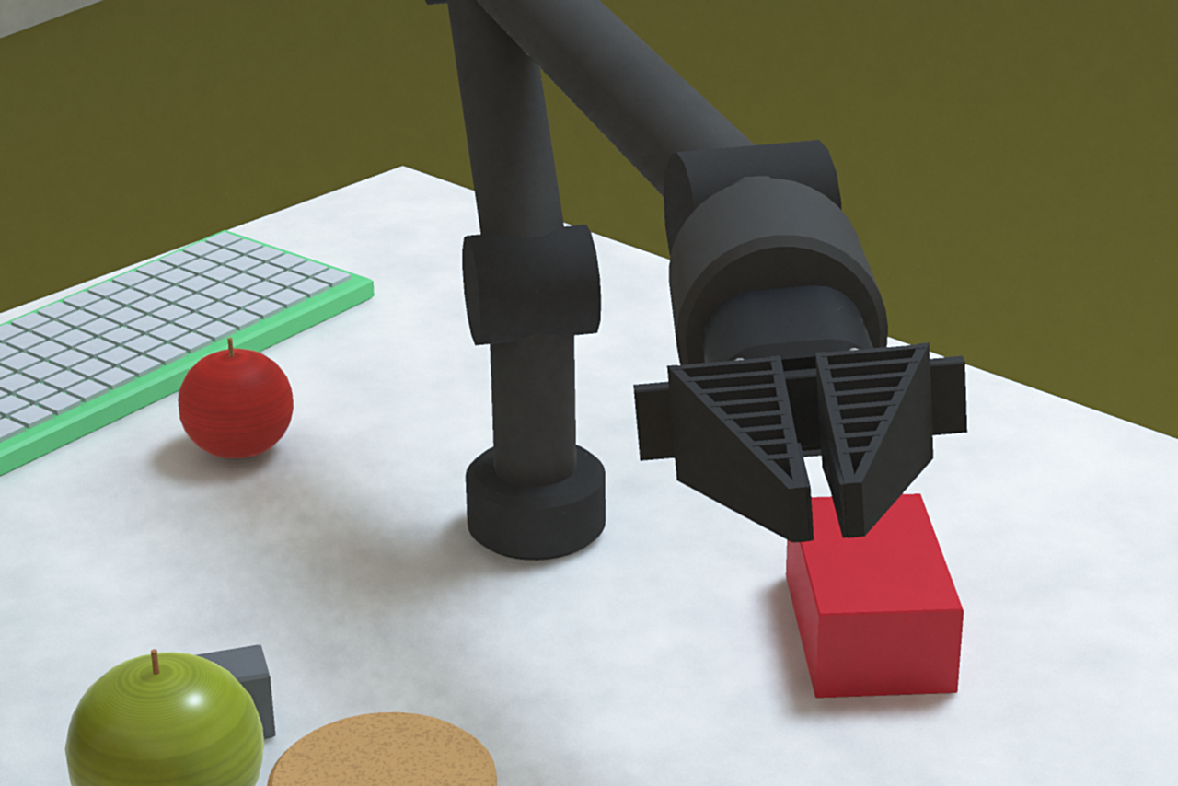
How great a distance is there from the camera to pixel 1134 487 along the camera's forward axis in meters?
1.12

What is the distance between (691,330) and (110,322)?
64.0 centimetres

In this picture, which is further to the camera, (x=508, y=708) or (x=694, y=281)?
(x=508, y=708)

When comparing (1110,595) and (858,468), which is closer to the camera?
(858,468)

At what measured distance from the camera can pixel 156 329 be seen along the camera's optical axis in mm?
1270

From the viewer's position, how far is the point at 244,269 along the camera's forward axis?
1341 millimetres

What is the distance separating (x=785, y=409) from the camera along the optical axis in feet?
2.04

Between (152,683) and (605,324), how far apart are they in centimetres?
51.1

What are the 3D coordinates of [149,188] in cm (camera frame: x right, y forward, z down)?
(-71.6, 358.4, -33.3)

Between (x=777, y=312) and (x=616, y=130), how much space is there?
24.1cm

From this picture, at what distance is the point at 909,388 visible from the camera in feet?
2.07

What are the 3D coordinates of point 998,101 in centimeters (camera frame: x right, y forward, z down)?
(72.9, 391.2, -51.8)

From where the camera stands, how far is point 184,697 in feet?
2.78

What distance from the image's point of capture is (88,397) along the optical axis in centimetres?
119.1

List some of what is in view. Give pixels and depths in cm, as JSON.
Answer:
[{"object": "box", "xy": [876, 605], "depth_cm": 94.6}]

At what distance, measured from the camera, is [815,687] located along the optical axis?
95.7 cm

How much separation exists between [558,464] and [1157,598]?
289 mm

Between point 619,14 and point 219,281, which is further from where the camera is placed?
point 619,14
